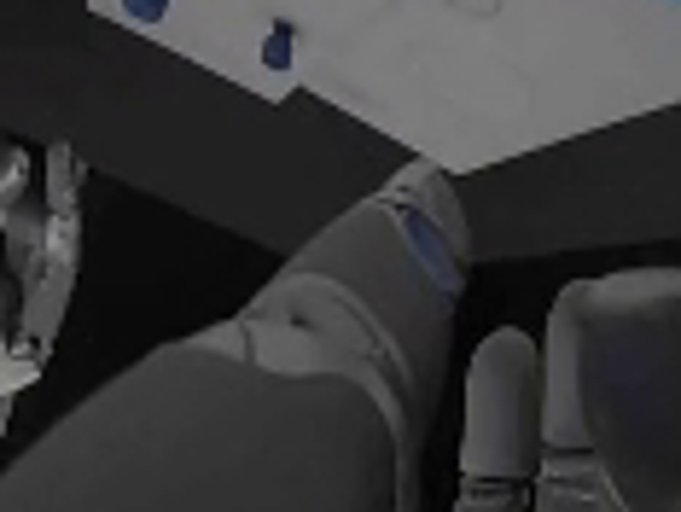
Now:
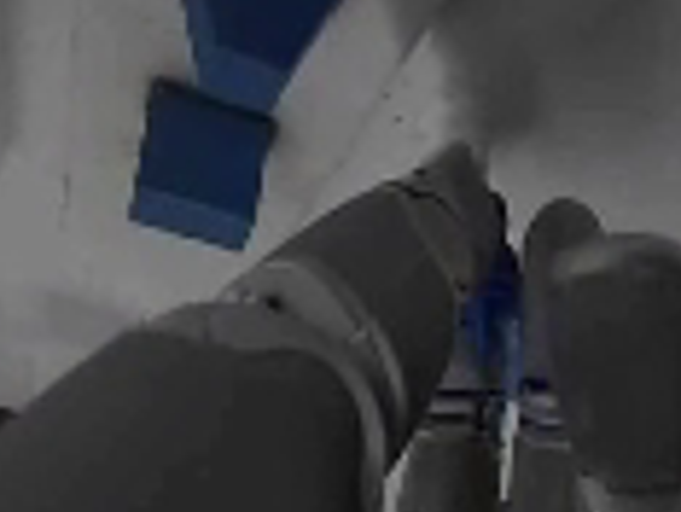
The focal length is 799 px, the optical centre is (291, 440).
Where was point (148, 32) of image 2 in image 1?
out of view
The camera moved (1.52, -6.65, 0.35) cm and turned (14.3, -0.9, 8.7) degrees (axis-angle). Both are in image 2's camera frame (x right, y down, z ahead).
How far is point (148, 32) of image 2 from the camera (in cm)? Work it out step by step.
Match in image 1: out of view, so can't triangulate
Depth by eye ≈ 12.1 cm
